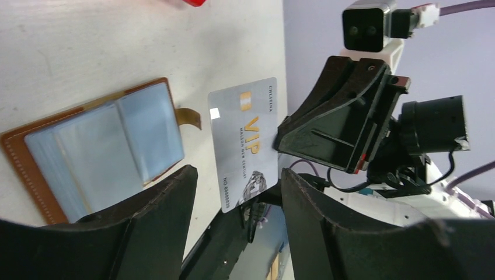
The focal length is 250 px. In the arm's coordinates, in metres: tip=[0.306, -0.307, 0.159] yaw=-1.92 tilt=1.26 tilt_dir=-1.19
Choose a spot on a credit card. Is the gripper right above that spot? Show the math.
Credit card: at (245, 143)
Where the gripper would land: (215, 168)
Offset right in the picture ≈ 0.019 m
Offset up in the picture ≈ 0.013 m
Picture right, in the arm's axes = (cos(yaw), sin(yaw)) = (cos(-1.92), sin(-1.92)) = (-0.342, -0.940)
Picture up, in the arm's axes = (-sin(yaw), cos(yaw)) = (0.940, -0.342)
Move = offset right * picture right + offset up * picture up = 0.019 * (-0.342, -0.940) + 0.013 * (0.940, -0.342) = (0.006, -0.022) m
Target = tip + move = (0.306, -0.307) + (0.006, -0.022) = (0.312, -0.329) m
Distance to move = sqrt(0.006^2 + (-0.022)^2) = 0.023 m
Lined up (within 0.02 m)? 0.023 >= 0.02, so no
